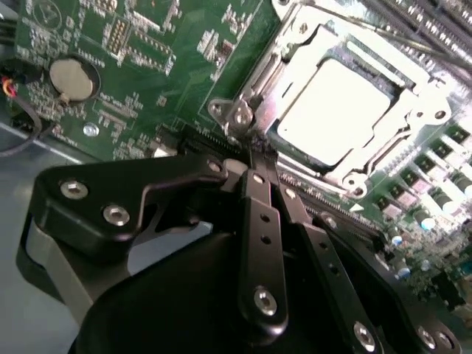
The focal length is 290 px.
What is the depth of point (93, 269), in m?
0.07
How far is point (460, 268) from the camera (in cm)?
19.9
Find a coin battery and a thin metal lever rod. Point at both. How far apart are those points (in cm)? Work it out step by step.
Coin battery: at (72, 80), depth: about 13.6 cm
Thin metal lever rod: at (267, 70), depth: about 12.9 cm
Difference in the image plane: about 9.1 cm
Depth difference = 13.6 - 12.9 = 0.7 cm
Total distance = sqrt(difference in the image plane^2 + depth difference^2) = sqrt(9.1^2 + 0.7^2) = 9.1 cm
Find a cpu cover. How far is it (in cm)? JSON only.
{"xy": [306, 33], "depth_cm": 12.0}
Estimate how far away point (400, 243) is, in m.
0.19
